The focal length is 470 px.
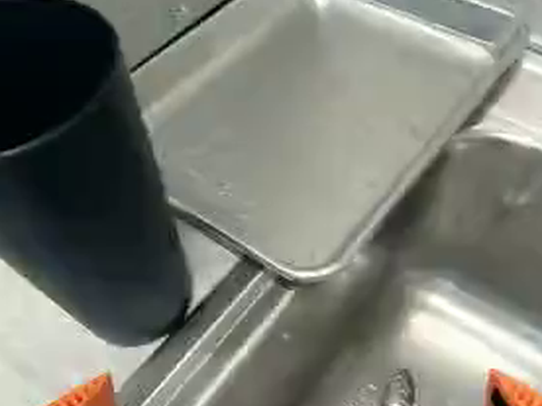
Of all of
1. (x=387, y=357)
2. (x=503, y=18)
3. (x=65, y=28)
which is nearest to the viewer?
(x=65, y=28)

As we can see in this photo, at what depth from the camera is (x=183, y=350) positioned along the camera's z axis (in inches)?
10.71

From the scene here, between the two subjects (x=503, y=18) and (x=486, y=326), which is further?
(x=486, y=326)

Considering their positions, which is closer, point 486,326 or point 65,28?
point 65,28

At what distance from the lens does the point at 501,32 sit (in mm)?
420

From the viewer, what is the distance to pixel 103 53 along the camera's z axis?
19.3cm

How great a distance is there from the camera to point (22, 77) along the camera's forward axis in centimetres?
21.1

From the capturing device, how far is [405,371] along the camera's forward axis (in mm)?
440

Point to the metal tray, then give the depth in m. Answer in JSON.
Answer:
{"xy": [311, 114], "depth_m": 0.393}

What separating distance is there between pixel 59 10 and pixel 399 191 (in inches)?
8.10

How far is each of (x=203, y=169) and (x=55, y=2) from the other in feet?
0.572

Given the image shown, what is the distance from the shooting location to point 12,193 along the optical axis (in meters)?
0.154

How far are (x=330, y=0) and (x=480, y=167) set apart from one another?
22.7 cm

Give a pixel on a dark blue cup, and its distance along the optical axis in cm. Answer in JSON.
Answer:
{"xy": [44, 159], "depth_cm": 15.1}

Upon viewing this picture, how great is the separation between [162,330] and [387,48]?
320 mm

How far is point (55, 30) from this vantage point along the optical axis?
20.0 centimetres

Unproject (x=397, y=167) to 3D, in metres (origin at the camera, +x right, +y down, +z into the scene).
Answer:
(0.093, -0.024, 0.346)

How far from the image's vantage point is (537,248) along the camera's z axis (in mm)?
398

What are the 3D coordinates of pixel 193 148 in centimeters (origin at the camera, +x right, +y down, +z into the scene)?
(-5.9, -4.0, 37.3)
